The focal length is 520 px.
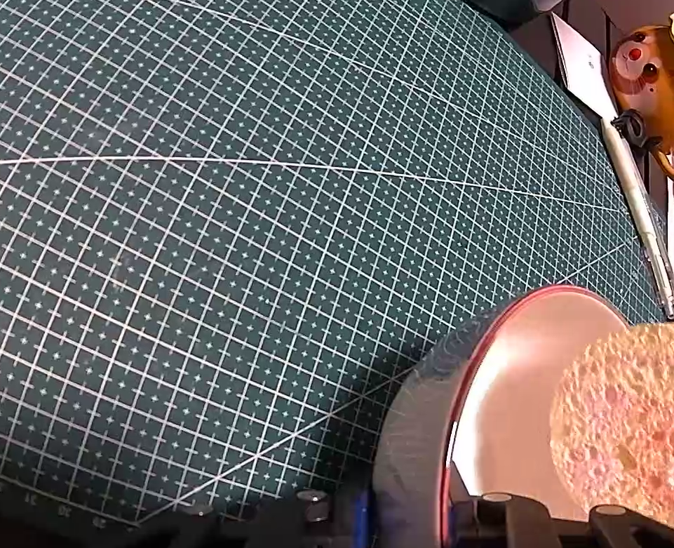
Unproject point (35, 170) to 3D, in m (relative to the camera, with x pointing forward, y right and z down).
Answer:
(0.131, -0.088, -0.032)

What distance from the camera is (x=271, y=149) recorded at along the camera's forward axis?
17.6 centimetres

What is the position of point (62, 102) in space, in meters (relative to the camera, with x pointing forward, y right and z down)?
(0.138, -0.085, -0.054)

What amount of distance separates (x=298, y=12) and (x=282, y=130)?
0.059m

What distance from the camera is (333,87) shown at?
7.76 inches

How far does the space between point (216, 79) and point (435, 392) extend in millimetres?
127

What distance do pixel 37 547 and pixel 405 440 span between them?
0.105 m

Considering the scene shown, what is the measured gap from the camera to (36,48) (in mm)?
134

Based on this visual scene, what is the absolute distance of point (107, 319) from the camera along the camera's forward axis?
5.33 inches

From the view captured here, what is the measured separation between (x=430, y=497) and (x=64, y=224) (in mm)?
120

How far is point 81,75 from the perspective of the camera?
142 mm

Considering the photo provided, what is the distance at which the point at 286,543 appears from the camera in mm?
77

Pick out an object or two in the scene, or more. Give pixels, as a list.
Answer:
- bowl (476,412)

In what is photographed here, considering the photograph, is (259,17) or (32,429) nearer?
(32,429)

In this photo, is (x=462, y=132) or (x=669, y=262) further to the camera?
(x=669, y=262)

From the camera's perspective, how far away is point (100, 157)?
142 millimetres

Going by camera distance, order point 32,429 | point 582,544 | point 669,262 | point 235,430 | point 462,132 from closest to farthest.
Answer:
point 582,544, point 32,429, point 235,430, point 462,132, point 669,262

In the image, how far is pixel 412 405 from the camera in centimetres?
12.3
